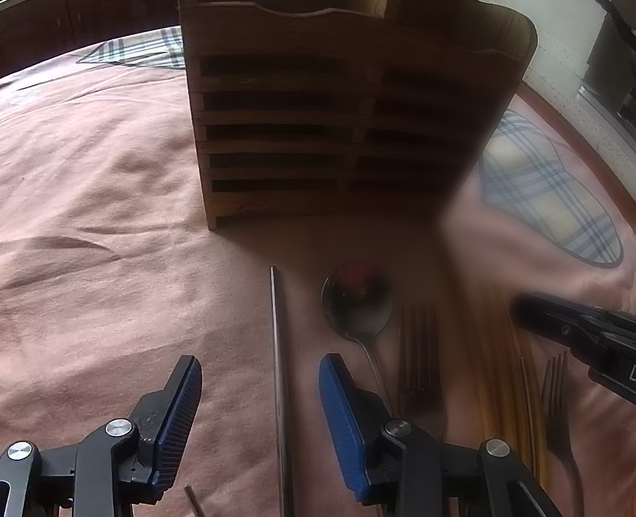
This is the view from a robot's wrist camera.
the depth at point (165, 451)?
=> 6.8 cm
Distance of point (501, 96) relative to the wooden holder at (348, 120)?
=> 7.8 cm
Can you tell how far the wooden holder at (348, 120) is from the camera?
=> 13.8 cm
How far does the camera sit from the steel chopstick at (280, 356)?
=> 14.2 cm
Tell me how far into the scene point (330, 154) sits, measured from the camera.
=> 15.2 cm
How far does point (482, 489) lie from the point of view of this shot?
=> 6.2 cm
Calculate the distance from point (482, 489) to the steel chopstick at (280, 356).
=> 9.9 cm
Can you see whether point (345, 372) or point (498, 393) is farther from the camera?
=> point (498, 393)
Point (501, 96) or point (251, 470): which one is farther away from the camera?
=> point (501, 96)
